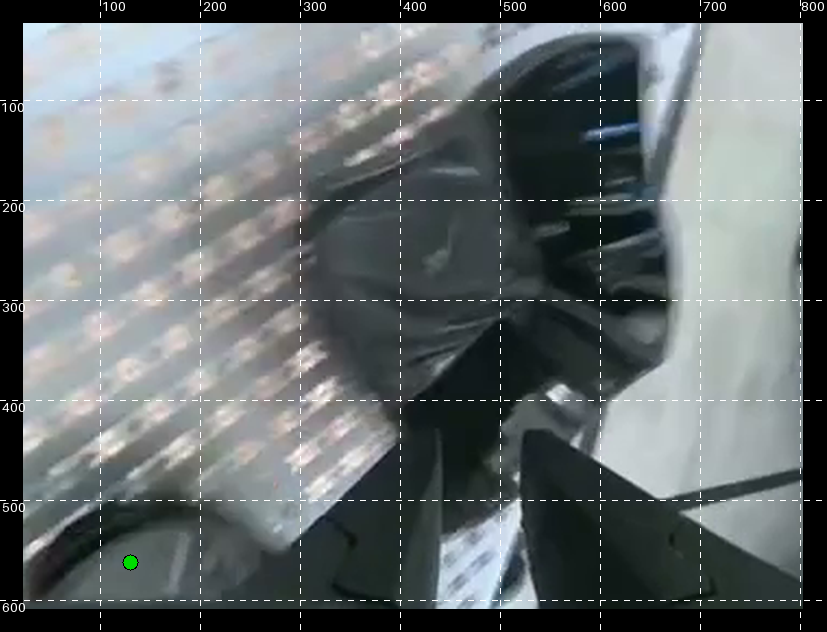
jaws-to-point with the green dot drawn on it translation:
13 cm to the left, then 13 cm down, then 14 cm forward.
